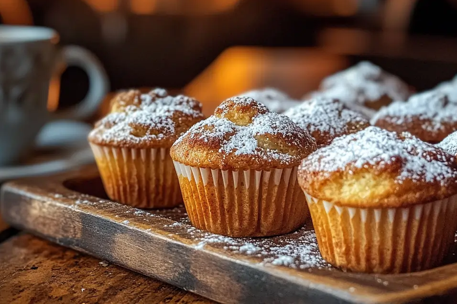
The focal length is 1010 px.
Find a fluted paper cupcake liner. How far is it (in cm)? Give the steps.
Location: (385, 235)
Opposite edges: (316, 236), (453, 234)
Size in the image = √((453 - 316)² + (236 - 234)²) = 137 px
True size ≈ 6.0 cm
Depth = focal length · true size / size in the image = 1010 · 6.0 / 137 = 44.2 cm
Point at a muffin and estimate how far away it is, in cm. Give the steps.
Location: (382, 201)
Opposite edges: (298, 178), (456, 220)
Size in the image = √((456 - 298)² + (220 - 178)²) = 163 px
True size ≈ 7.1 cm
Depth = focal length · true size / size in the image = 1010 · 7.1 / 163 = 44.0 cm
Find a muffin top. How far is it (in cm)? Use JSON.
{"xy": [380, 171], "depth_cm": 42.9}
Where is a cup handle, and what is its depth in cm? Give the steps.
Location: (94, 83)
Opposite edges: (85, 48), (85, 119)
Size in the image = 119 - 48 = 71 px
True size ≈ 5.2 cm
Depth = focal length · true size / size in the image = 1010 · 5.2 / 71 = 74.0 cm
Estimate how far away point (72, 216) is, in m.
0.50
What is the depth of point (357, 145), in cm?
44.8
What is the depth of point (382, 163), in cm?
43.1
